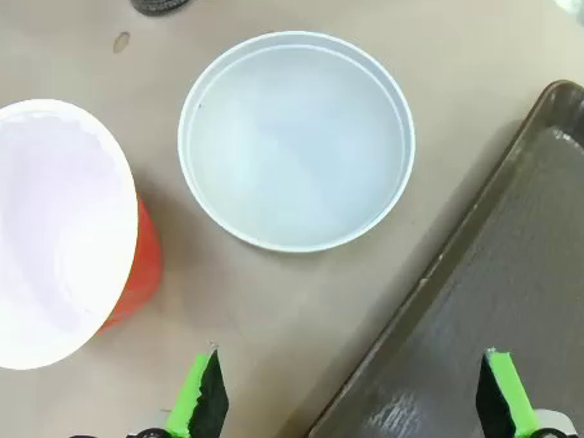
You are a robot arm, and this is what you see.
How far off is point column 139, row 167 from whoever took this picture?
26.3 cm, roughly.
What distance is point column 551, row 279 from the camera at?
Somewhere near 25.0 cm.
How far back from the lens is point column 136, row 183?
About 26.1 cm.
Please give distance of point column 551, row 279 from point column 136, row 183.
Estimated: 25.2 cm.
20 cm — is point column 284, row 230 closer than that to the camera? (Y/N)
N
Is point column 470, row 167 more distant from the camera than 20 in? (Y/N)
N
